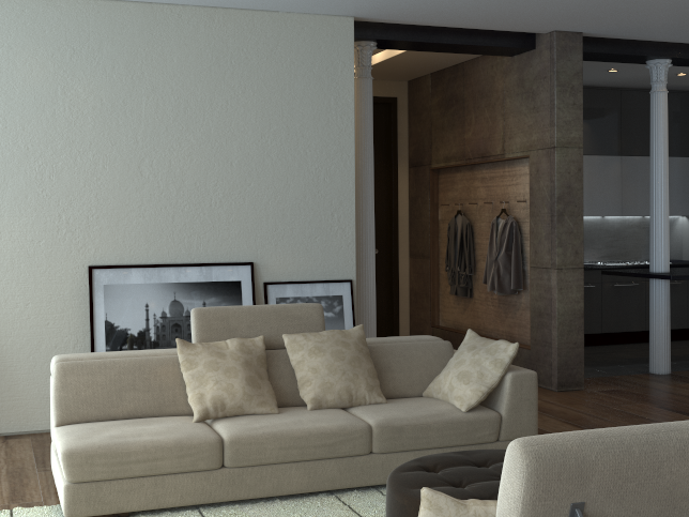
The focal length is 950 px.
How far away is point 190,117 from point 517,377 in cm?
306

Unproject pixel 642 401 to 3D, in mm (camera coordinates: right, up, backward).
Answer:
(2330, -1120, -7497)

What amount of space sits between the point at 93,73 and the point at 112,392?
255cm

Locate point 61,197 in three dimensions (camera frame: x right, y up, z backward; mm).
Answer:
(-1951, 421, -6497)

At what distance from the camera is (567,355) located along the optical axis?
7.97 metres

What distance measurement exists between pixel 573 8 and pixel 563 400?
119 inches

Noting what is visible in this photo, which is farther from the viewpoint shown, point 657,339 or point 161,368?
point 657,339

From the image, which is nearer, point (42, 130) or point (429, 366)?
point (429, 366)

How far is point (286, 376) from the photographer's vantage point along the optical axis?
5.39m

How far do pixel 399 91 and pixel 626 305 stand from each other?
140 inches

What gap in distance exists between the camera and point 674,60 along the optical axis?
878 centimetres

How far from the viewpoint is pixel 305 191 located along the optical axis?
712 centimetres

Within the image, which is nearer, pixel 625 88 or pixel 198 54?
pixel 198 54

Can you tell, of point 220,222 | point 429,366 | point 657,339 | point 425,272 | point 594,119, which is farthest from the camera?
point 594,119

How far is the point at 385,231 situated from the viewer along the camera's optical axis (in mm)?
10634

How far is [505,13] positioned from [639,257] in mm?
5639

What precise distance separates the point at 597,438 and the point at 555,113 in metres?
6.04

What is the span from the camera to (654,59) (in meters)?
8.71

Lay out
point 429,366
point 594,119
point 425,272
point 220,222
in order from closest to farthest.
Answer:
1. point 429,366
2. point 220,222
3. point 425,272
4. point 594,119

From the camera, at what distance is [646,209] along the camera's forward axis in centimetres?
1146

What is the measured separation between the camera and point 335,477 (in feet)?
16.1

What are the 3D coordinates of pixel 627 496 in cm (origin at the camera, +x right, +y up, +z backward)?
(64, -54, -218)

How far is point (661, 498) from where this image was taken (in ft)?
7.28
